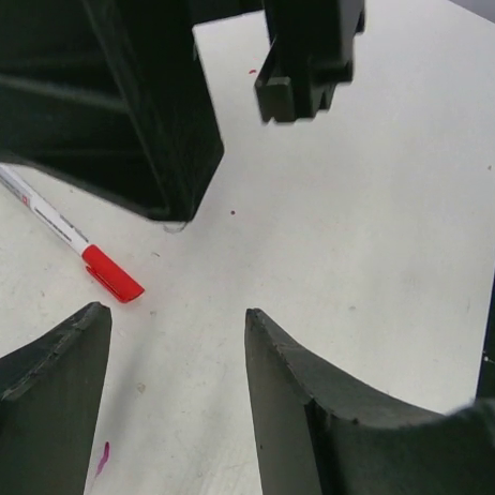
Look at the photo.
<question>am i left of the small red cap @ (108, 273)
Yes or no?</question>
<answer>No.</answer>
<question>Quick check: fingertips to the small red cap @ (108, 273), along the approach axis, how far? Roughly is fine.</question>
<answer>Estimated 8 cm.</answer>
